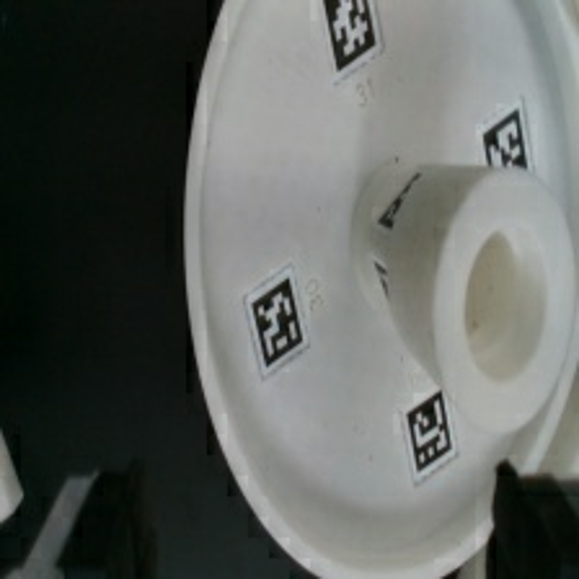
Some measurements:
Operator: For this image, is the leg located at [482, 275] less than 0.06 m away from the camera? Answer yes or no.
Robot: No.
Operator: Please report the distance between the lens and the disc located at [285, 208]. Answer in m.
Robot: 0.201
Operator: Which sits closer to the camera, point [430, 500] or point [502, 275], in this frame?
Robot: point [502, 275]
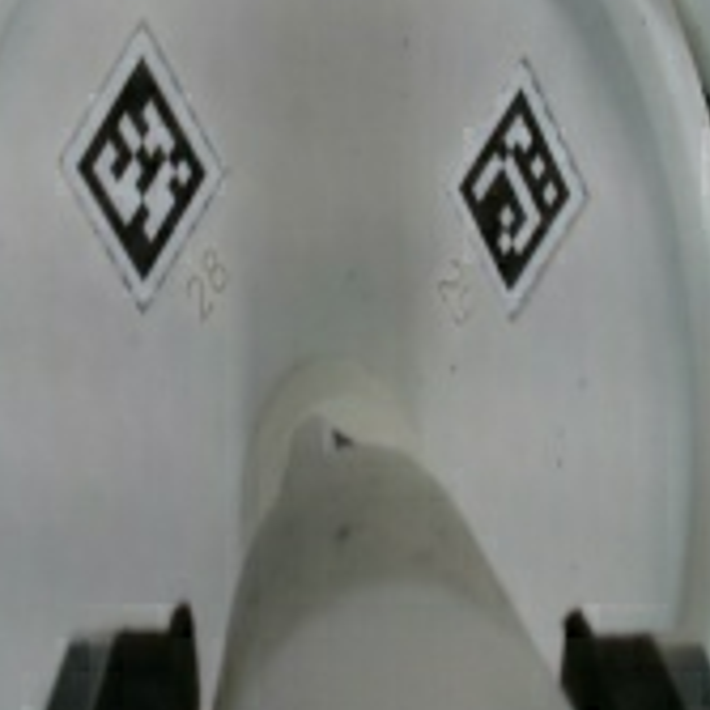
Operator: For this image, is the disc located at [278, 112] less than 0.2 m away from the camera? Answer yes or no.
Robot: Yes.
Operator: Please report the distance between the lens and point [597, 516]. Answer in m.
Robot: 0.173
Operator: Which sits closer to the camera, point [91, 673] or point [627, 99], in this frame?
Robot: point [91, 673]
